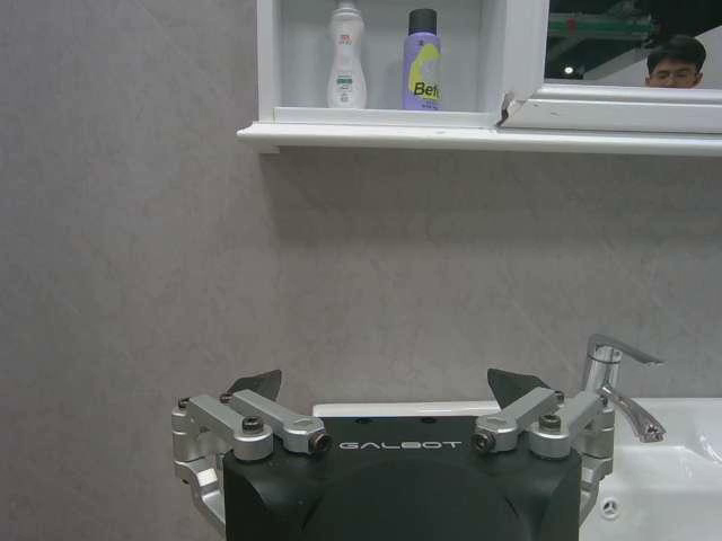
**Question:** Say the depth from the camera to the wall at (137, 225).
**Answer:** 60.2 centimeters

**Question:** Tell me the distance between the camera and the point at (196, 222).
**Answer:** 60.8 centimeters

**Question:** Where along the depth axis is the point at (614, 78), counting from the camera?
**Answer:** 54.2 centimeters

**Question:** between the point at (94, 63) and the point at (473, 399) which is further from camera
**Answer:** the point at (473, 399)

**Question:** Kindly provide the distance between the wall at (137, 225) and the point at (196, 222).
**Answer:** 8.0 centimeters

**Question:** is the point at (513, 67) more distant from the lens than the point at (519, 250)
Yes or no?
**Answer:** no

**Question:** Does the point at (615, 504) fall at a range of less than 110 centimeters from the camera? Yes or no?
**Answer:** yes

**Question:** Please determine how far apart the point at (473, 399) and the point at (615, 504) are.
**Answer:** 22.2 centimeters

